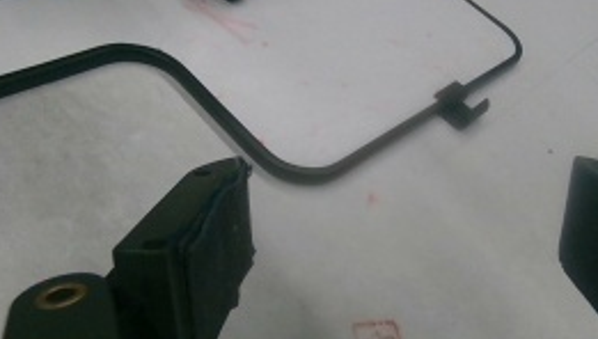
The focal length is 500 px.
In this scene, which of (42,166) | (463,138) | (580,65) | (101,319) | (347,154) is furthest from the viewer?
(580,65)

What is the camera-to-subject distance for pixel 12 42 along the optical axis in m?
0.173

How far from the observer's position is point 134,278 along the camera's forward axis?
7.1 centimetres

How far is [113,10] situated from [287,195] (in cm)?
9.7

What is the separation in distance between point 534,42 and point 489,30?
0.106 ft

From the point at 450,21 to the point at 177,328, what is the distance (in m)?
0.212

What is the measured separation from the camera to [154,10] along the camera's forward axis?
0.646ft

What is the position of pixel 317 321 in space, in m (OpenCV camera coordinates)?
(0.005, 0.042, 0.137)

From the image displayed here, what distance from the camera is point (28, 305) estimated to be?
6.9 centimetres

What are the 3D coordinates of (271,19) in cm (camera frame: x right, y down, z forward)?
(-1.0, -6.1, 20.8)

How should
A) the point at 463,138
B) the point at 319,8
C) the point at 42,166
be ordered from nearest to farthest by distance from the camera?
the point at 42,166 < the point at 463,138 < the point at 319,8

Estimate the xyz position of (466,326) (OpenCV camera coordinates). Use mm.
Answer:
(50, 47, 144)

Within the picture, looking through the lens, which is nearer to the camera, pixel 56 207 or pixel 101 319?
pixel 101 319

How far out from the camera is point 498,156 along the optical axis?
0.192 m

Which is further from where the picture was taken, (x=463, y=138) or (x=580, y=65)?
(x=580, y=65)

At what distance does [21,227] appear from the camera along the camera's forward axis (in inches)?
5.48

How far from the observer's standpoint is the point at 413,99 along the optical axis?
196 mm

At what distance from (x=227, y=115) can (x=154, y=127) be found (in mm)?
23

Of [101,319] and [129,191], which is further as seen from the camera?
[129,191]

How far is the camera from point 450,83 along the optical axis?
8.04 inches

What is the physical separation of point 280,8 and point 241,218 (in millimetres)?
141

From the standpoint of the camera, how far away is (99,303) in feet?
0.222

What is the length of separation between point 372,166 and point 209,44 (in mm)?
76
